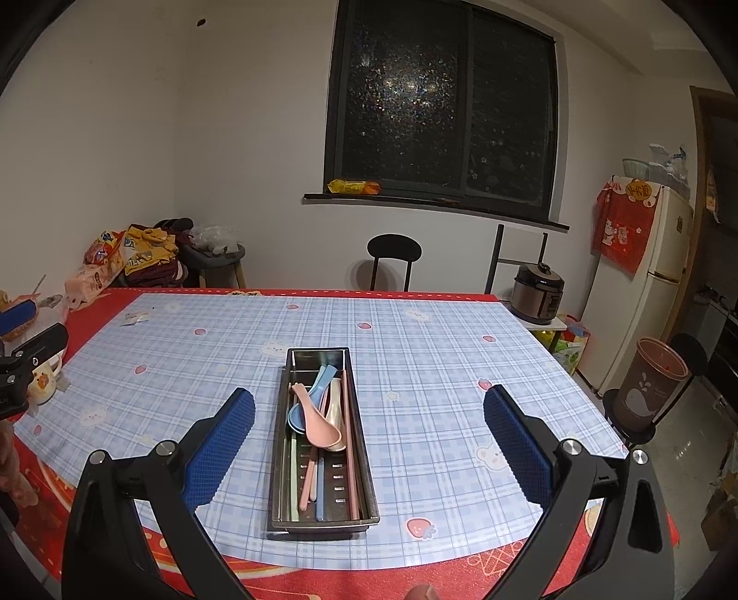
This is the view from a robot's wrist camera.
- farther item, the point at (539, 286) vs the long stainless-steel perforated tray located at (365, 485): The point at (539, 286)
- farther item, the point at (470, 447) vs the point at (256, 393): The point at (256, 393)
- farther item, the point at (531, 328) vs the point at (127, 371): The point at (531, 328)
